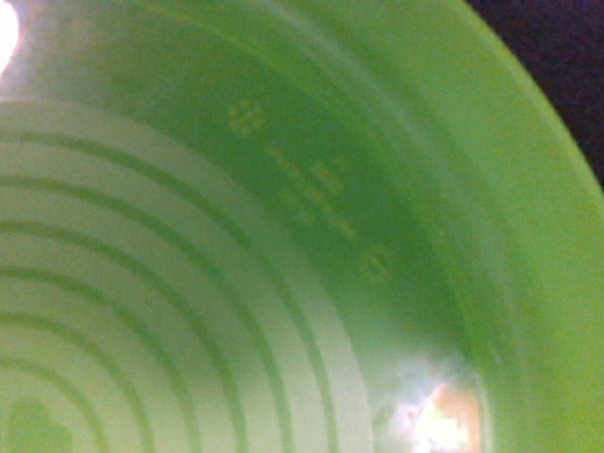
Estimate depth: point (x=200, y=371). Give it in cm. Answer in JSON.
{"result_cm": 8.8}
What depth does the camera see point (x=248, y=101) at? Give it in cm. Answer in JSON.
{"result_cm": 8.8}
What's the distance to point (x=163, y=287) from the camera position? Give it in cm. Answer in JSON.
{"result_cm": 8.8}
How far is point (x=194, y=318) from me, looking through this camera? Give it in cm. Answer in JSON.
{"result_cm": 8.8}
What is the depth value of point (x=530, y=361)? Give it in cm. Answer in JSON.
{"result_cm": 8.1}
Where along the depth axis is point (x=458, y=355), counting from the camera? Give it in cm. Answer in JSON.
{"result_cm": 8.7}
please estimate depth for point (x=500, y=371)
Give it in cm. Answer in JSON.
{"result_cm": 8.5}
